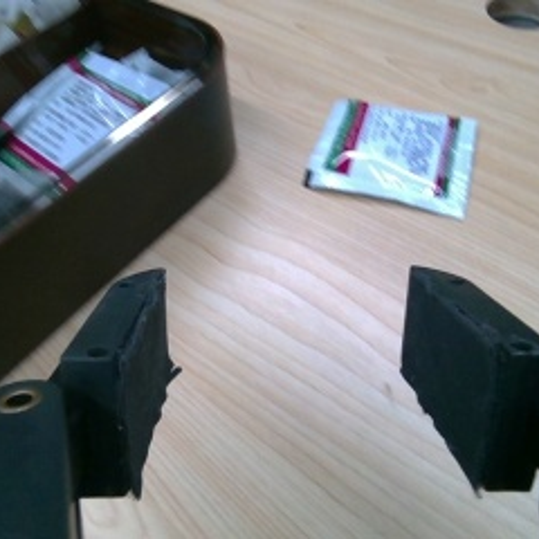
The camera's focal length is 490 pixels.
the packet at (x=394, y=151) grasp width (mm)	82
